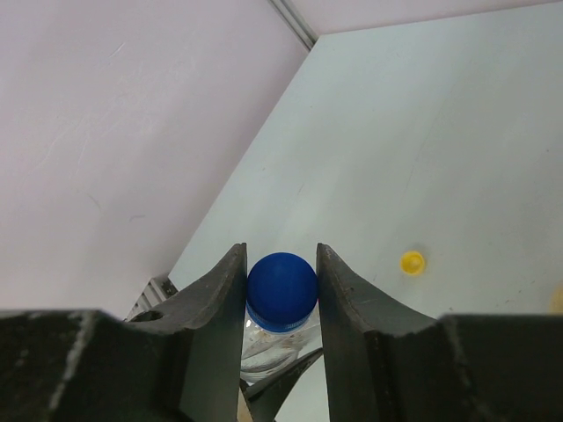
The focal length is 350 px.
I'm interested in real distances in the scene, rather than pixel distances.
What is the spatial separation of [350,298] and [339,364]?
0.059ft

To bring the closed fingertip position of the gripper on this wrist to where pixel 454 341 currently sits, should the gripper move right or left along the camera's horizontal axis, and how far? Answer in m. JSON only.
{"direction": "right", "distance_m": 0.019}

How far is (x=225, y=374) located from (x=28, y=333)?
0.218 feet

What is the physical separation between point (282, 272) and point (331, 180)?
0.485 meters

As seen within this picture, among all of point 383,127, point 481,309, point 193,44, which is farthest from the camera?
point 193,44

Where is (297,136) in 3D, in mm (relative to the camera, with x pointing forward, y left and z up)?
(731, -26, 162)

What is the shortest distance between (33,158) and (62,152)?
49 mm

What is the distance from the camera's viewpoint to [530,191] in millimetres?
390

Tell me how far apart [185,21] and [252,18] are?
0.165 m

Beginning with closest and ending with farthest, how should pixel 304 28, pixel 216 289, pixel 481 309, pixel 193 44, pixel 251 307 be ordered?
pixel 216 289, pixel 251 307, pixel 481 309, pixel 193 44, pixel 304 28

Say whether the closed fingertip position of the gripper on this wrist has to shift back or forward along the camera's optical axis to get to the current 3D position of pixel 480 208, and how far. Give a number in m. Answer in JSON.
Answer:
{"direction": "forward", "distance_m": 0.268}

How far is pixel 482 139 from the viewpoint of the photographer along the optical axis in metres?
0.456

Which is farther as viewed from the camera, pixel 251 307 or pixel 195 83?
pixel 195 83

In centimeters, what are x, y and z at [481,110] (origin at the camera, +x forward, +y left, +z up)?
(47.6, -27.4, 14.4)

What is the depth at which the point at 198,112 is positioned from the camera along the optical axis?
0.798 m

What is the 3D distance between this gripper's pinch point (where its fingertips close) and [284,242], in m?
0.465

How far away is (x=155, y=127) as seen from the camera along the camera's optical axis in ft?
2.468

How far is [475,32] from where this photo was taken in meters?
0.545

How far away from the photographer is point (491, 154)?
44.0 cm

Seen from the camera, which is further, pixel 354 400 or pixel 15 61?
pixel 15 61

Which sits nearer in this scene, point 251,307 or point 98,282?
point 251,307

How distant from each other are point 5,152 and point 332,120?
23.88 inches

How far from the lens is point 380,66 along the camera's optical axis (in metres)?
0.660

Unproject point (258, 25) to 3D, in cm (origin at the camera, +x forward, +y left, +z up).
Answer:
(81.5, 6.5, 44.9)

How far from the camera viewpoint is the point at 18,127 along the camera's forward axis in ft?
2.012

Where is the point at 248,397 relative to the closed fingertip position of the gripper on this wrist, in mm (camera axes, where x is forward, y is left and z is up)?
(82, 24, -109)

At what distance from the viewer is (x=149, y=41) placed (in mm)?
694
